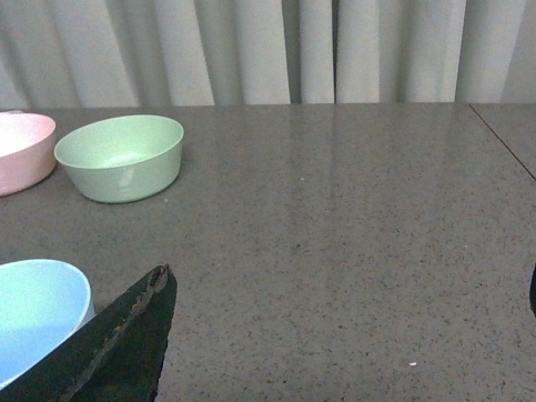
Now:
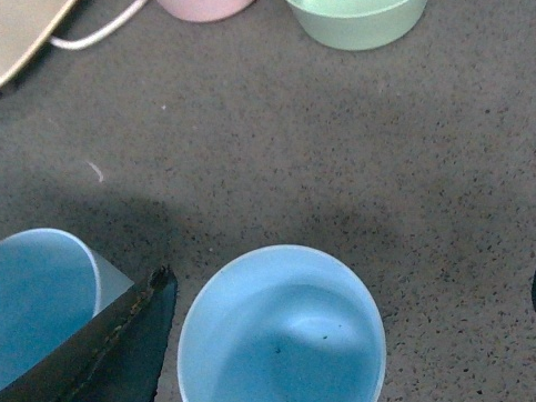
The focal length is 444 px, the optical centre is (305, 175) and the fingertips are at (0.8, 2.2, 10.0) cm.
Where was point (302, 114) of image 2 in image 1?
[71, 247]
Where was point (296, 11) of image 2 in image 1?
[71, 173]
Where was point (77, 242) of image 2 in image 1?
out of view
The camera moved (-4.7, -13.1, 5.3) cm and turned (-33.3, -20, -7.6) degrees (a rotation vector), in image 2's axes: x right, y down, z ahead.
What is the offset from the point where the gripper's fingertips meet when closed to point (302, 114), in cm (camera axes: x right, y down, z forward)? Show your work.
In image 1: (71, 247)
Lens distortion: small
Corrected for the turn = (71, 247) rotated by (33.3, 20, 7.6) degrees = (245, -41)
Disparity in y = -41 − 114 = -155 px
Pixels from centre = -41 − 175 = -216 px
Depth = (focal length × move down − pixels from centre × move ahead) / disparity = (444 × (-13.1) − (-216) × 5.3) / (-155) = (-5816.4 − (-1144.8)) / (-155) = -4671.6 / (-155) = 30.1 cm
Right of the camera = (x − centre x) × depth / focal length = (302 − 305) × 30.1 / 444 = -0.2 cm
Down from the camera = (y − centre y) × depth / focal length = (114 − 175) × 30.1 / 444 = -4.1 cm
Offset = (right, down, depth) − fingertips = (-0.2, -4.1, 30.1) − (0.8, 2.2, 10.0) = (-1.0, -6.3, 20.1) cm
If I closed now, would that point be between the fingertips? no
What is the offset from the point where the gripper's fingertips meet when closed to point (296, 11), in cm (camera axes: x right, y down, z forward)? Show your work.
In image 1: (71, 173)
Lens distortion: small
Corrected for the turn = (71, 173) rotated by (33.3, 20, 7.6) degrees = (241, -128)
Disparity in y = -128 − 11 = -139 px
Pixels from centre = -128 − 175 = -303 px
Depth = (focal length × move down − pixels from centre × move ahead) / disparity = (444 × (-13.1) − (-303) × 5.3) / (-139) = (-5816.4 − (-1605.9)) / (-139) = -4210.5 / (-139) = 30.3 cm
Right of the camera = (x − centre x) × depth / focal length = (296 − 305) × 30.3 / 444 = -0.6 cm
Down from the camera = (y − centre y) × depth / focal length = (11 − 175) × 30.3 / 444 = -11.2 cm
Offset = (right, down, depth) − fingertips = (-0.6, -11.2, 30.3) − (0.8, 2.2, 10.0) = (-1.4, -13.4, 20.3) cm
If I closed now, would that point be between the fingertips? no
